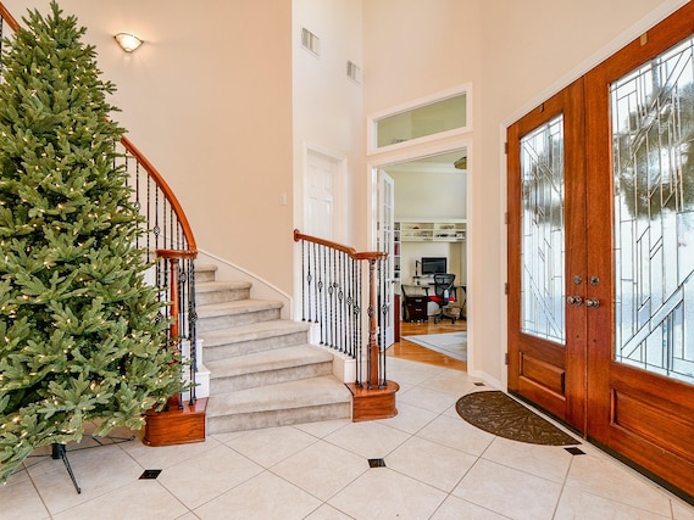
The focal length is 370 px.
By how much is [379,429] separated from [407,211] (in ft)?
19.8

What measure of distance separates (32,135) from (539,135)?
11.0 ft

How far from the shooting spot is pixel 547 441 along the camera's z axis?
2419 mm

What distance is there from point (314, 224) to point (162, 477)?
2.68 meters

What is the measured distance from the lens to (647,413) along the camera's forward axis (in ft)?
6.51

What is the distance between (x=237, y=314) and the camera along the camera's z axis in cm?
337

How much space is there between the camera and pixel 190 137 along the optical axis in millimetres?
4364

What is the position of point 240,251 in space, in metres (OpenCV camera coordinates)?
(-1.20, -0.10, 4.12)

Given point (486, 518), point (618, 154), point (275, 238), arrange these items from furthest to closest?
point (275, 238), point (618, 154), point (486, 518)

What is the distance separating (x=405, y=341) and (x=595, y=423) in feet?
10.6

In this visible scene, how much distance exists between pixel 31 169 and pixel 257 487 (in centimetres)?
200

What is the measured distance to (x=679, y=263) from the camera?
1850 mm

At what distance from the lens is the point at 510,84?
3245 millimetres

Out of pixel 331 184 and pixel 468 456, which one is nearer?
pixel 468 456

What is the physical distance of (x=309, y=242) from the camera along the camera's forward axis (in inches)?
146

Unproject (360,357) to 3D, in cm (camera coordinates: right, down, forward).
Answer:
(11, 78, 291)

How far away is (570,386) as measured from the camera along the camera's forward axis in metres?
2.52

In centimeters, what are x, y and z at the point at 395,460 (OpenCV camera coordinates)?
(29, 120, 219)

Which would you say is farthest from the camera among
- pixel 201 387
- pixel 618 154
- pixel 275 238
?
pixel 275 238

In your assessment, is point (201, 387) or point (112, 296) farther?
point (201, 387)

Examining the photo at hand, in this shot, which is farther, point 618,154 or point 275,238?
point 275,238

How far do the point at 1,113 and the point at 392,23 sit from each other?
4008 mm

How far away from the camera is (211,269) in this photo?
13.5 ft
